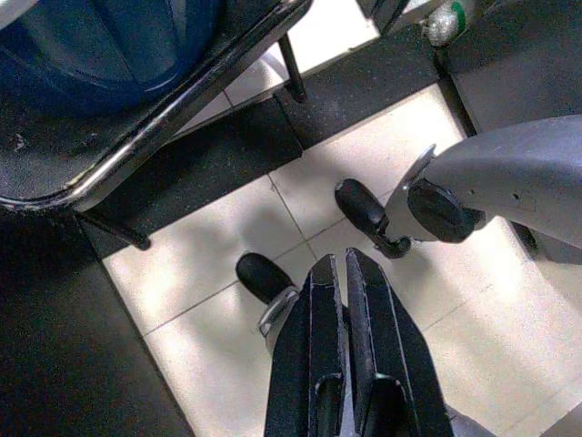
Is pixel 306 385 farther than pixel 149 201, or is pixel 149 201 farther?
pixel 149 201

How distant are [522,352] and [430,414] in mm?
884

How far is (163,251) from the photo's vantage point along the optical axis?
65.7 cm

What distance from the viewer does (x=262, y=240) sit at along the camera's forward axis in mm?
689

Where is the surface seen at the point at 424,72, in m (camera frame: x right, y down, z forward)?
(0.262, -0.299, 0.752)

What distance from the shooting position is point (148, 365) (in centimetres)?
63.9

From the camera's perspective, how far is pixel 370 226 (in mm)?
689

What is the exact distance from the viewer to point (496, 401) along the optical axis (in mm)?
755

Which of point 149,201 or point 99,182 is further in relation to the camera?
point 149,201

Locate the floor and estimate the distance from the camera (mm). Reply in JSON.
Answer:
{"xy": [201, 264], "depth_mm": 670}

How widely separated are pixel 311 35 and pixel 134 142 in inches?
18.80

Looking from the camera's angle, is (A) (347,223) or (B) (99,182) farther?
(A) (347,223)

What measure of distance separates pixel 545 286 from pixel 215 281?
702 mm

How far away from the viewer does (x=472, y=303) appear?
763 millimetres

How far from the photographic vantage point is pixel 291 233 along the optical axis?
704mm

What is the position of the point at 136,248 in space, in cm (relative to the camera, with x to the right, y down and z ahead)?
(-27.9, 5.1, 64.8)

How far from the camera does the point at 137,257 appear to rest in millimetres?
650

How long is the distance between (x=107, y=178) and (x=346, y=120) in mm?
518
